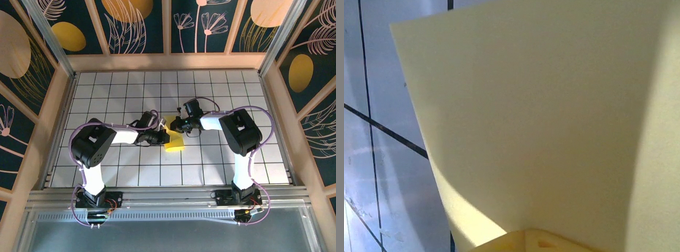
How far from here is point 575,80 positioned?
69 millimetres

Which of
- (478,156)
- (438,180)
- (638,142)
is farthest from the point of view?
(438,180)

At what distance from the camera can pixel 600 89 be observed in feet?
0.213

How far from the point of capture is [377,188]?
0.206 meters

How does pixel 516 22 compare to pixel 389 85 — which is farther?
pixel 389 85

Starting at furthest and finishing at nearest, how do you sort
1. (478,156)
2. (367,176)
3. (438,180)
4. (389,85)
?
1. (367,176)
2. (389,85)
3. (438,180)
4. (478,156)

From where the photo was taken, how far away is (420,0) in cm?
12.4

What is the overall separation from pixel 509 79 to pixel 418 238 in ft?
0.408

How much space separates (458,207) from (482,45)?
66 millimetres

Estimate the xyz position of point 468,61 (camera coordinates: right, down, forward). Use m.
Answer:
(-0.014, -0.021, 0.096)

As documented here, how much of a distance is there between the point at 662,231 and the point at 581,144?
2.6cm

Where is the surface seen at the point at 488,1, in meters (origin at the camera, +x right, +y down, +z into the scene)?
(-0.007, -0.039, 0.092)

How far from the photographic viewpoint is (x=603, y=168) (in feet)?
0.221

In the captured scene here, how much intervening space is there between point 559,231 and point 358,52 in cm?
17.6

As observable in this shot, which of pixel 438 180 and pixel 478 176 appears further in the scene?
pixel 438 180

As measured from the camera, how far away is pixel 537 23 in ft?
0.243

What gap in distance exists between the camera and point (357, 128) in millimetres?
219

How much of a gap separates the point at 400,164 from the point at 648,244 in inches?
5.54

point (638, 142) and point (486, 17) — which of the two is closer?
point (638, 142)

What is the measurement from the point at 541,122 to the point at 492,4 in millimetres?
39

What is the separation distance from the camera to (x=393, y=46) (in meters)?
0.149

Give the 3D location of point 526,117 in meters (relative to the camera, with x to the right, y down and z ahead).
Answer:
(0.004, -0.002, 0.082)

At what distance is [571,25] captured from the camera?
0.068m
